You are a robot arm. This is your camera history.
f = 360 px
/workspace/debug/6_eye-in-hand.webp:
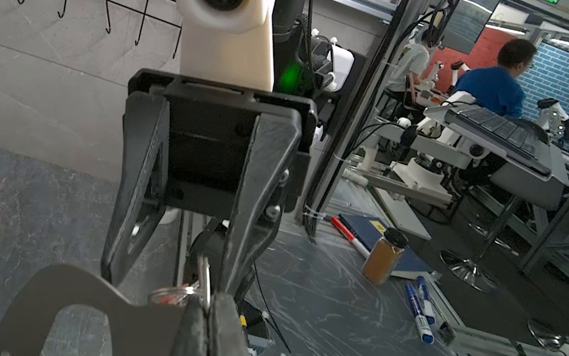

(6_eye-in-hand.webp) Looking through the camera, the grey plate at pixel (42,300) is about 112 mm away.
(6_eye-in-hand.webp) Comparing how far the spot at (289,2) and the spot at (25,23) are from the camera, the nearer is the spot at (289,2).
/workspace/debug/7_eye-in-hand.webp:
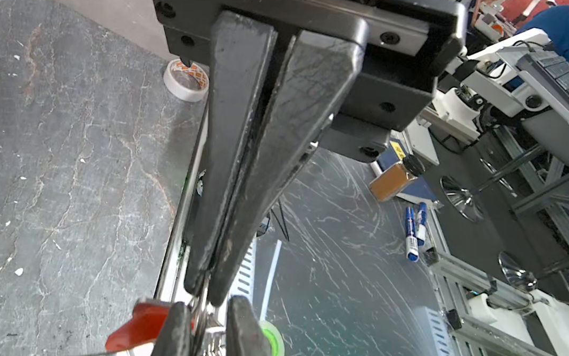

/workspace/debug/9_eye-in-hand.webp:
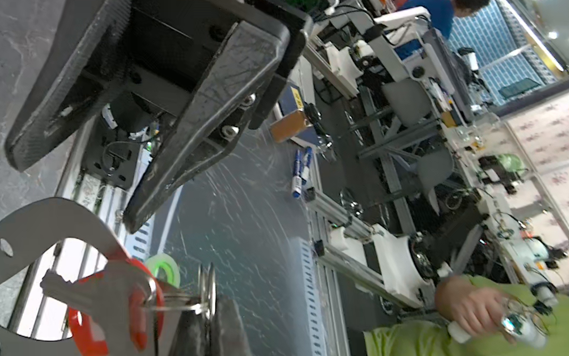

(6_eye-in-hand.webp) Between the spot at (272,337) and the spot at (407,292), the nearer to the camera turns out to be the spot at (272,337).
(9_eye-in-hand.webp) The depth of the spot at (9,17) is 369 mm.
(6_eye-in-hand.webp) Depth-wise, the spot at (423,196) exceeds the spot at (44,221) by 809 mm.
